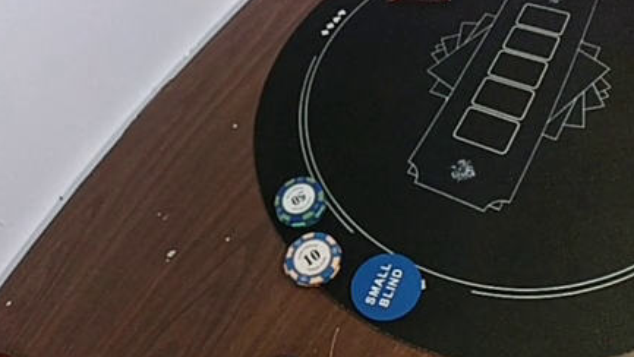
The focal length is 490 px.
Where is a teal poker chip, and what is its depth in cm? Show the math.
Position in the image: (299, 199)
Edges: (274, 202), (325, 202)
Span in pixels = 325 - 274 = 51 px
Actual span ≈ 4.1 cm
Distance from the camera = focal length * actual span / span in pixels = 490 * 4.1 / 51 = 39.4 cm
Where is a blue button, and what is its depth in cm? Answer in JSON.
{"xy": [387, 280], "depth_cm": 32.3}
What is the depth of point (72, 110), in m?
0.52
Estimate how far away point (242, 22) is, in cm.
57.5
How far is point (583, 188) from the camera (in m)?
0.31
